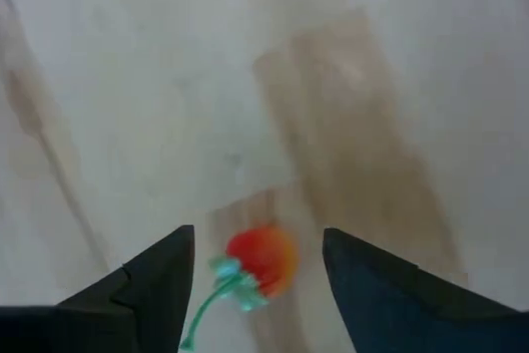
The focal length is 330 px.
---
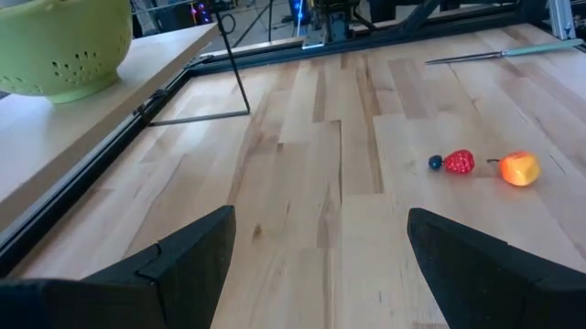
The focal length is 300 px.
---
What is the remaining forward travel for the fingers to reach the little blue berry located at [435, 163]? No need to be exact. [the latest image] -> about 19 cm
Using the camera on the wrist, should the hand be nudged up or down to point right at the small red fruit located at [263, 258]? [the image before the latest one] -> down
